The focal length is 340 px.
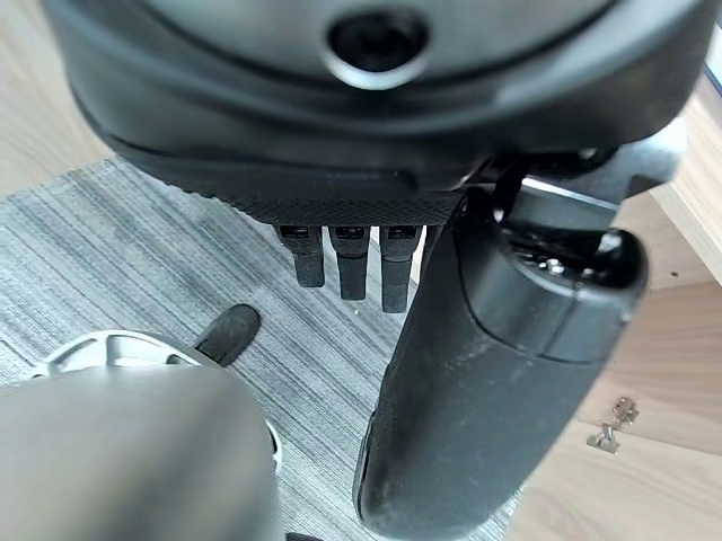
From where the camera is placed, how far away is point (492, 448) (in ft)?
0.221

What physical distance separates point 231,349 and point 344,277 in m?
0.388

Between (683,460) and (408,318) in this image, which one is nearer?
(408,318)

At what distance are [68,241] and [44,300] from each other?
0.090 meters

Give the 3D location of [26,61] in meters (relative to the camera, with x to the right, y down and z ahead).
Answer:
(-0.326, -0.208, 0.310)

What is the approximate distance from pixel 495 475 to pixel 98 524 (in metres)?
0.156

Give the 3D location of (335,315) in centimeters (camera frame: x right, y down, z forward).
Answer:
(-7.2, 5.4, 59.7)

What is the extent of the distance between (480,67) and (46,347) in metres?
0.667

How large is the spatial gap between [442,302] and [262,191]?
41 millimetres

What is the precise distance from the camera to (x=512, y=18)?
41 millimetres

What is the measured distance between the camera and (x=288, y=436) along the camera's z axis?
0.565m

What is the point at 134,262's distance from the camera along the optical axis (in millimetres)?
521

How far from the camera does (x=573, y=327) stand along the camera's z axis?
5.2cm

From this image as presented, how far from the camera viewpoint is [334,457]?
1.909 feet

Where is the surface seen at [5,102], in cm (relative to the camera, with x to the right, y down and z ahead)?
(-37.0, -18.2, 33.2)

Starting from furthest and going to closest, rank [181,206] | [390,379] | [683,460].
[181,206], [683,460], [390,379]

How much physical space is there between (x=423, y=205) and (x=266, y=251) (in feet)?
1.738

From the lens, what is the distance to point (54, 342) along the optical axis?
0.490 metres

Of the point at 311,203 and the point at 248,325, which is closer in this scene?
the point at 311,203

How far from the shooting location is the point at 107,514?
136 mm

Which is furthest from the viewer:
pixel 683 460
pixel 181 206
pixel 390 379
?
pixel 181 206

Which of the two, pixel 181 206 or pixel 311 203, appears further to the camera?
pixel 181 206

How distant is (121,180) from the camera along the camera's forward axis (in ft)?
1.712
